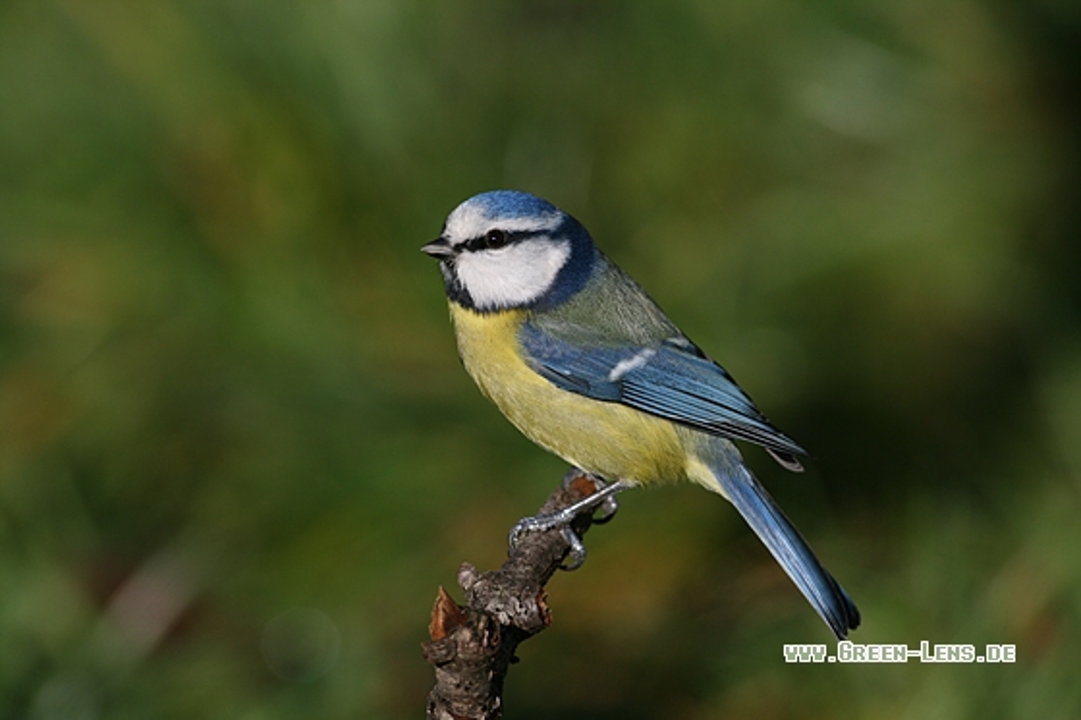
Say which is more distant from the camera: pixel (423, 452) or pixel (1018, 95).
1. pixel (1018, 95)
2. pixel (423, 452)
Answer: 1.
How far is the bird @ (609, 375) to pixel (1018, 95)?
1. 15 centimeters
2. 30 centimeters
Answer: 1.
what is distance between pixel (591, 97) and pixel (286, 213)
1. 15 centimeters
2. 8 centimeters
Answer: 2.
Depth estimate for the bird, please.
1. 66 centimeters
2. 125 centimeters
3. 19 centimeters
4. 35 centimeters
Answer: 4.
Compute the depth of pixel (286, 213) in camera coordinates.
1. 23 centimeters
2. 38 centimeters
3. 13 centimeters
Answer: 2.
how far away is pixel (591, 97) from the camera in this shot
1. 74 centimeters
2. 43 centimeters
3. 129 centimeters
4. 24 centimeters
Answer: 2.
